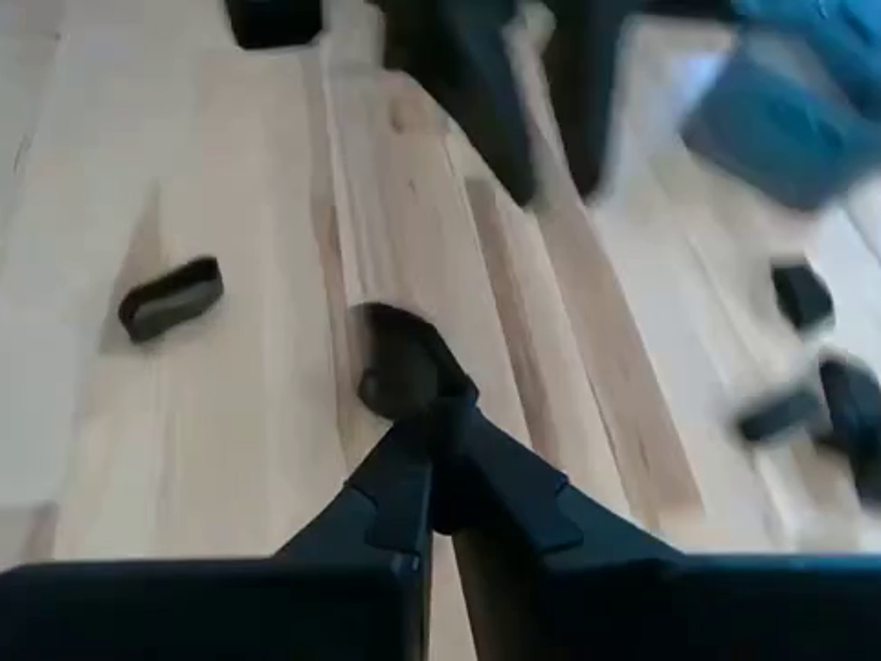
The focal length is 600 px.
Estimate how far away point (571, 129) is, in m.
0.178
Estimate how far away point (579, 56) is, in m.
0.172
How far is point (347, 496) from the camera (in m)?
0.070
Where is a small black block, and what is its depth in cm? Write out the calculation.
Position in the image: (804, 294)
Edges: (796, 265), (811, 328)
Span in the image = sqrt((811 - 796)^2 + (328 - 265)^2) = 65 px
True span: about 4.2 cm
Depth = focal length * true span / span in the image = 600 * 4.2 / 65 = 38.8 cm
